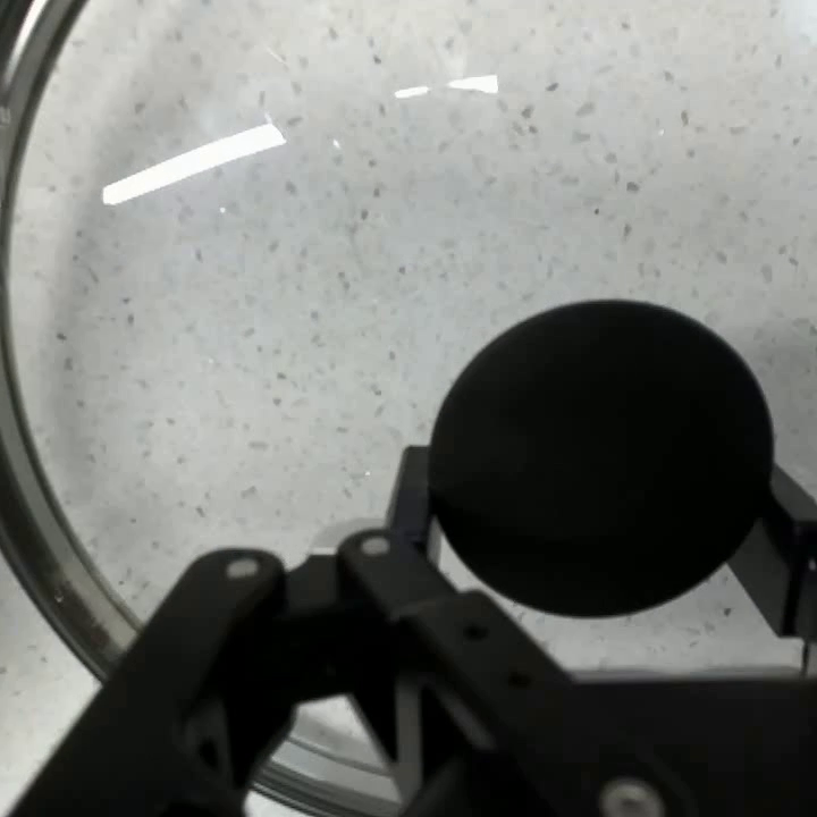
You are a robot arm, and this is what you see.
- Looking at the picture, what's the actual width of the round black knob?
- About 6 cm across.
